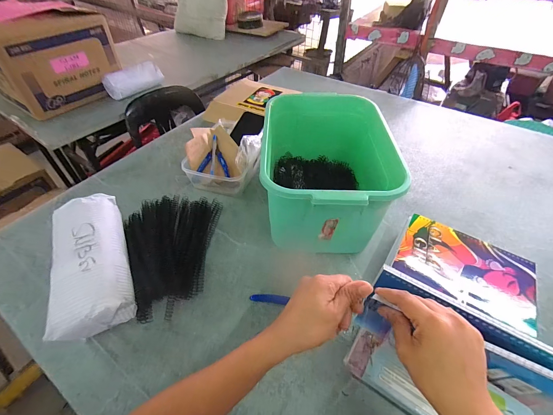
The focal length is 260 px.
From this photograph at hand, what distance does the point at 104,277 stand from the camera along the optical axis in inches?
16.42

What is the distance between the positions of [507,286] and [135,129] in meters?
1.353

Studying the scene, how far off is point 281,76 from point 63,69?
0.998m

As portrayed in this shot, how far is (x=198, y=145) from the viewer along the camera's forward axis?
67.1 cm

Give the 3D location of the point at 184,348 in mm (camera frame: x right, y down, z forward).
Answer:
(-145, 224, 420)

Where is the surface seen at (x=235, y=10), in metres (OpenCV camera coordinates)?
(-0.343, -1.645, 2.211)

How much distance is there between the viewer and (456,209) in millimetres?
625

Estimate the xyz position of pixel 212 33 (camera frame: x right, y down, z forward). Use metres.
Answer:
(-0.488, -1.333, 2.032)

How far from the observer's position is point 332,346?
423mm

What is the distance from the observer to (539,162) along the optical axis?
2.443 feet

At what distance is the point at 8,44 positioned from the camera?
1.058 m

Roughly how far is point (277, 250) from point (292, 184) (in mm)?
187

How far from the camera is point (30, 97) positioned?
114.1 cm

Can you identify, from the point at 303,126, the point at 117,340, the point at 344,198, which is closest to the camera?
the point at 344,198

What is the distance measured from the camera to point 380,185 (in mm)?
508

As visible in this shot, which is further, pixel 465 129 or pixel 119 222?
pixel 465 129

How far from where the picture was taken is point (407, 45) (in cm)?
174.3

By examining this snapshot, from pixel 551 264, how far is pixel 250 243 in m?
0.605

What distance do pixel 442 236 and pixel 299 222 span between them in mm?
260

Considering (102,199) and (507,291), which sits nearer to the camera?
(507,291)

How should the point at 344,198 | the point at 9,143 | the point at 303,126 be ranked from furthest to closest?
the point at 9,143, the point at 303,126, the point at 344,198

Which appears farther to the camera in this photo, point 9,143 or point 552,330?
point 9,143

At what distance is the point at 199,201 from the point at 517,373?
1.911ft
